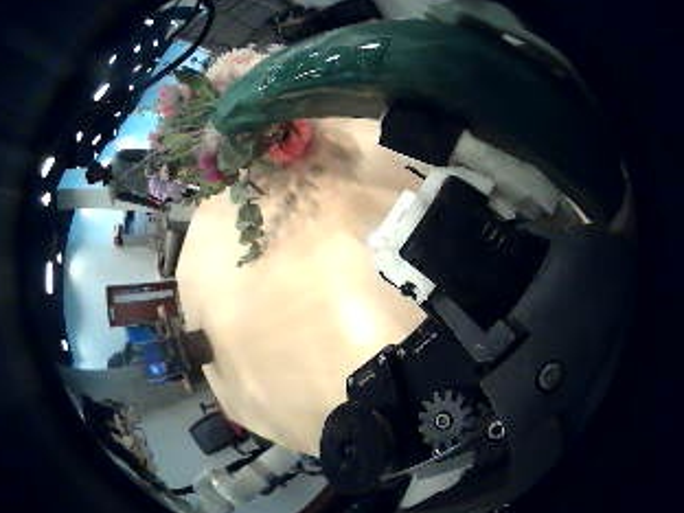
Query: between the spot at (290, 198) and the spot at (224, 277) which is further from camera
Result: spot at (224, 277)
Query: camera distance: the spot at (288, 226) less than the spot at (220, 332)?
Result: Yes.
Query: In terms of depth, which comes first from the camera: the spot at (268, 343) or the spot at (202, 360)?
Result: spot at (268, 343)
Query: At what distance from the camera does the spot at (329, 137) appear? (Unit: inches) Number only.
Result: 6.9
